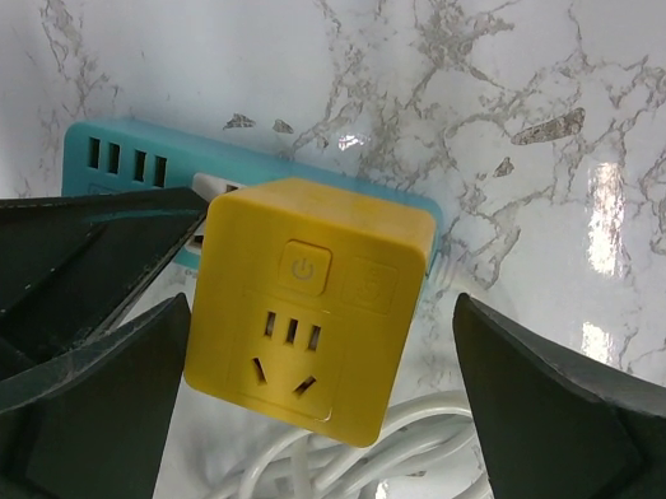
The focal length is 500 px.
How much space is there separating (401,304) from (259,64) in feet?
0.431

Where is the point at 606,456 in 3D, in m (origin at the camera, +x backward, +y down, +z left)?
(-0.071, 0.029, -0.039)

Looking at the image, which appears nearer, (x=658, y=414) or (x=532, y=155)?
(x=658, y=414)

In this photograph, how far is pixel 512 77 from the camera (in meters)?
0.185

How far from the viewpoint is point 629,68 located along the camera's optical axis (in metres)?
0.175

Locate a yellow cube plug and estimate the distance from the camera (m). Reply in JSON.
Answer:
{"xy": [310, 303], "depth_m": 0.130}

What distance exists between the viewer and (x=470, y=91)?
7.47 inches

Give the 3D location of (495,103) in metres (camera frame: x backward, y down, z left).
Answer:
(-0.189, -0.056, -0.062)

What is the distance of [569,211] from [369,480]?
15.1 cm

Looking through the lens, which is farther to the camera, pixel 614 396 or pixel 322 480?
pixel 322 480

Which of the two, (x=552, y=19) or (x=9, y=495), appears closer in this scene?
(x=9, y=495)

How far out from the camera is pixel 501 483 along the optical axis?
0.114 meters

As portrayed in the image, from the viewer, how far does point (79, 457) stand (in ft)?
0.279

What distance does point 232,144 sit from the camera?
0.218 meters

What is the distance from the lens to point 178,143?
195 millimetres

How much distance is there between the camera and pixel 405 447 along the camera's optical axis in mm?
234

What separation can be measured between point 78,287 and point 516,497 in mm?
143

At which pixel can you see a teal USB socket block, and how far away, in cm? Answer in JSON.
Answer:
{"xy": [131, 163], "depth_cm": 19.9}

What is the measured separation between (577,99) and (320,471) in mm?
187
